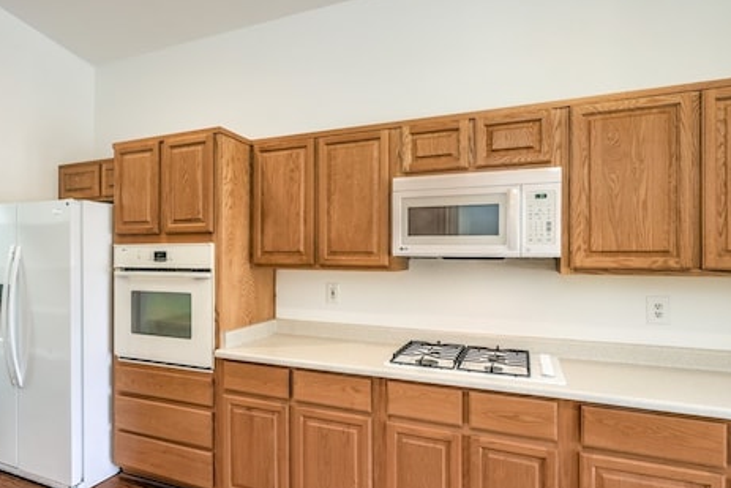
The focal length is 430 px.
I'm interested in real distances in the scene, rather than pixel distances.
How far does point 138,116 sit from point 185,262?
1.79 metres

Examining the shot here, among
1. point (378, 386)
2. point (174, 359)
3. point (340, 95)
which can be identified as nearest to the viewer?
point (378, 386)

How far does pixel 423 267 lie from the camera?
101 inches

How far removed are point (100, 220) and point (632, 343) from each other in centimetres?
303

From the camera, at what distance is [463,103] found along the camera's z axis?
8.38 ft

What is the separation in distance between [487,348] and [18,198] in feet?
11.2

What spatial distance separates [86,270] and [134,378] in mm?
725

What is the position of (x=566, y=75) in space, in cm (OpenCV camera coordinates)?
(101, -86, 240)

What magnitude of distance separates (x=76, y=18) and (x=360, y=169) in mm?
2493

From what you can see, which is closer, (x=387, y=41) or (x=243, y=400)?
(x=243, y=400)

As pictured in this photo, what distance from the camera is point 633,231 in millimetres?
1990

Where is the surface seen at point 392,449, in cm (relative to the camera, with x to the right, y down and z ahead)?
(12, 96, 199)

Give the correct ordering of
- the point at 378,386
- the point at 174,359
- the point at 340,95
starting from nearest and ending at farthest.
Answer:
the point at 378,386 → the point at 174,359 → the point at 340,95

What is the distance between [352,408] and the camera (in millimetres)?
2056

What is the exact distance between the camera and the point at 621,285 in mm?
2247

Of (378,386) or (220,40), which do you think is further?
(220,40)

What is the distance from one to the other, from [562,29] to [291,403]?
239 cm

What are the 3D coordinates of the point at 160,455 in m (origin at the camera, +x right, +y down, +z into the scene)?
(-1.24, 1.27, 2.40)

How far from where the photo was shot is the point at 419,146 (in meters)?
2.30

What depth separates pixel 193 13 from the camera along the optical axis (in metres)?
2.95

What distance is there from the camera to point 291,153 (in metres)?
2.53

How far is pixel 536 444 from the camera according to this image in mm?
1794
